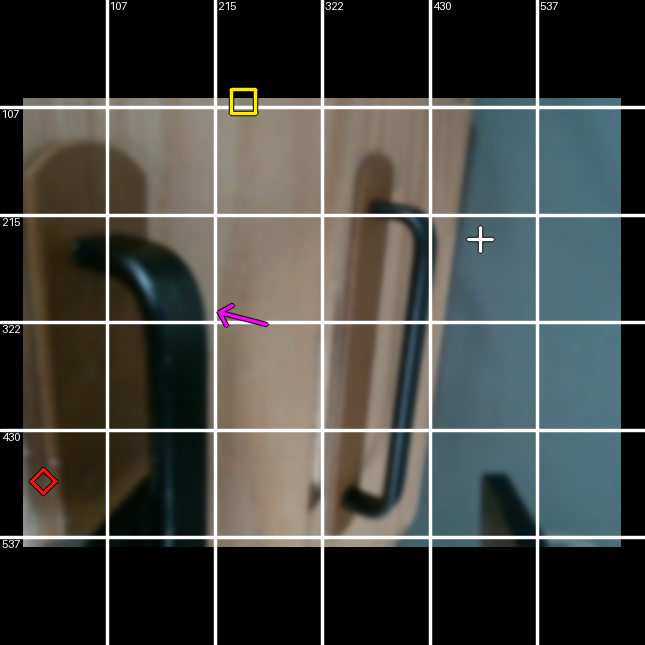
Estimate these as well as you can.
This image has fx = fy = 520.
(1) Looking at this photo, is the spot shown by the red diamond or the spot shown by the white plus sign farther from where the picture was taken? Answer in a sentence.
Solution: The spot shown by the white plus sign is more distant.
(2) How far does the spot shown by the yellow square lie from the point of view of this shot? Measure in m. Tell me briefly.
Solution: 0.160 m or so.
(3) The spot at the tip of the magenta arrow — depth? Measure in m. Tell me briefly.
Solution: Roughly 0.173 m from the viewpoint.
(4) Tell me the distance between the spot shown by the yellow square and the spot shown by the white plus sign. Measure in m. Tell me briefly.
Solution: Around 0.243 m.
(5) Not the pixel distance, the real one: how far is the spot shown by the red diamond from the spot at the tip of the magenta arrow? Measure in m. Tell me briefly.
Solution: Estimated: 0.069 m.
